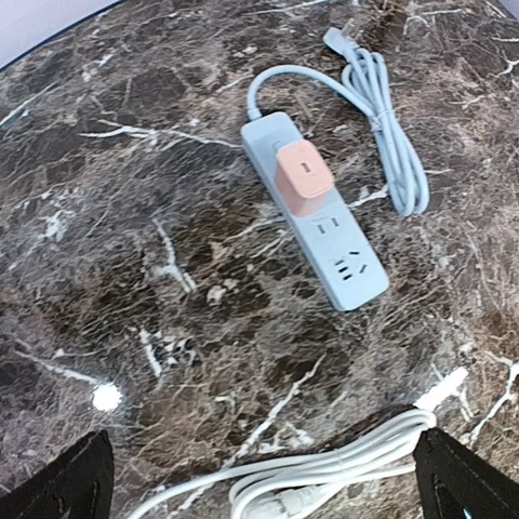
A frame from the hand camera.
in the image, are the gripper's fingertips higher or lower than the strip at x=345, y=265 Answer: lower
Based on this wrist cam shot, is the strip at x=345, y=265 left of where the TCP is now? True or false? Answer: false
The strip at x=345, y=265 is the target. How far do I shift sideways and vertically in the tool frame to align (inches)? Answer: right: 2.4, down: 1.1
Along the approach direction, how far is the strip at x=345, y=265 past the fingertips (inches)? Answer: 7.4
